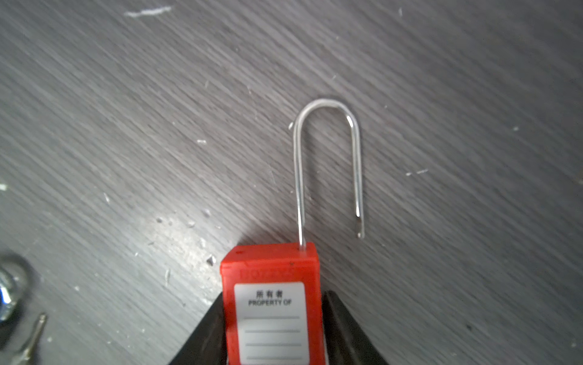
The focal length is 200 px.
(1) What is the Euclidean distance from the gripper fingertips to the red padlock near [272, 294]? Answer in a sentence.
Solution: The separation between the fingertips and the red padlock near [272, 294] measures 0.021 metres.
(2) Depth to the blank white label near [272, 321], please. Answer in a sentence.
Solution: Measured from the camera, the blank white label near [272, 321] is 0.077 metres away.
